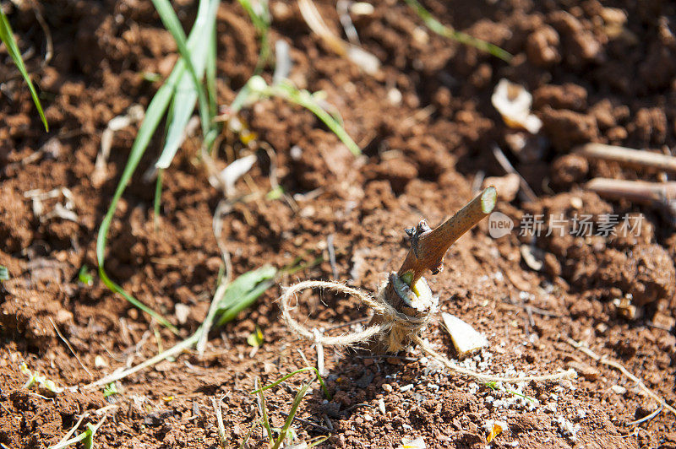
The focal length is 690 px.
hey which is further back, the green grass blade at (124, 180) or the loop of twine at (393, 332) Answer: The green grass blade.
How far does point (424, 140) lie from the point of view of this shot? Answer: 40.5 cm.
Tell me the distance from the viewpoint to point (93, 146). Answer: 36.8 cm.
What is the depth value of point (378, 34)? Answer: 44.7 cm.
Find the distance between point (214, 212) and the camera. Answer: 37.5 cm.
